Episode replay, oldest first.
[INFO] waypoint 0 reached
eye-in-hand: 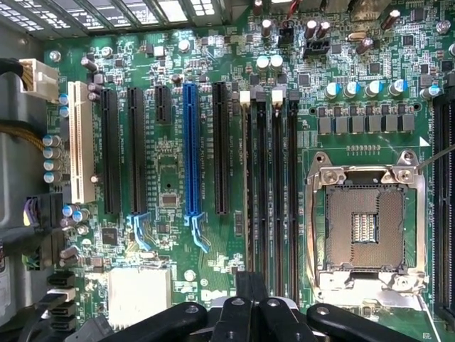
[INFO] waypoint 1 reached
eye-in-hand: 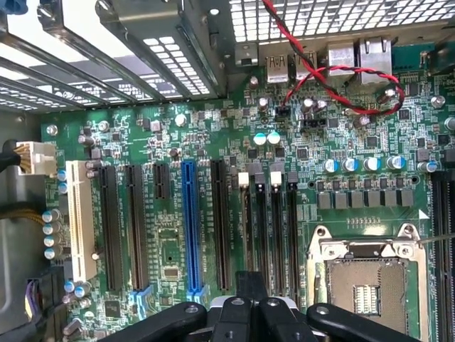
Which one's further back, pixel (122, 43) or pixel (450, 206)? It's pixel (450, 206).
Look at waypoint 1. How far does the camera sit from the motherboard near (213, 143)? The depth is 7.8 in.
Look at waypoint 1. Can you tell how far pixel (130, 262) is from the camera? Pixel (130, 262) sits about 8.1 in away.
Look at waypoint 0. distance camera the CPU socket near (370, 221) I'd say 7.4 in.
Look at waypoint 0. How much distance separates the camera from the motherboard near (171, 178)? Somewhere near 8.1 in.
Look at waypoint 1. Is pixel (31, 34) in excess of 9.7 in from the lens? no
